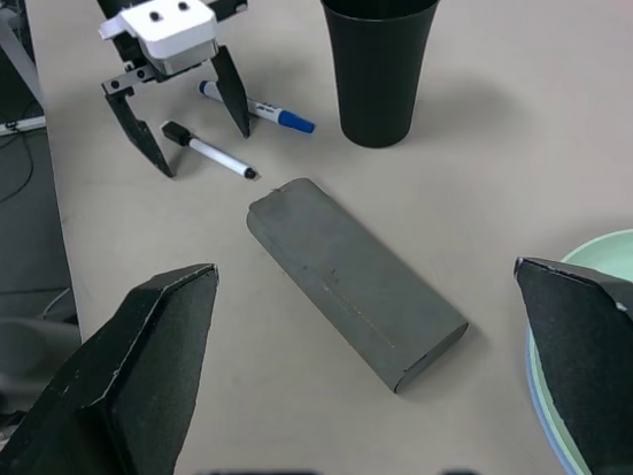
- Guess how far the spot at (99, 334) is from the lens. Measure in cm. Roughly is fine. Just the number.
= 7
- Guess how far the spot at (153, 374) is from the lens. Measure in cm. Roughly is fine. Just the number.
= 7
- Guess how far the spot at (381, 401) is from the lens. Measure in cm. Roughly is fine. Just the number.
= 25
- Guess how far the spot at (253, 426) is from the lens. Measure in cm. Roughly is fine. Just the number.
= 25
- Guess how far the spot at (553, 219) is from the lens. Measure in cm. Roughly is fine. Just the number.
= 32
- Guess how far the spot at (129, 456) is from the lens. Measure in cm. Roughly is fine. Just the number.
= 6
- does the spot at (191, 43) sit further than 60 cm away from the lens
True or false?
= false
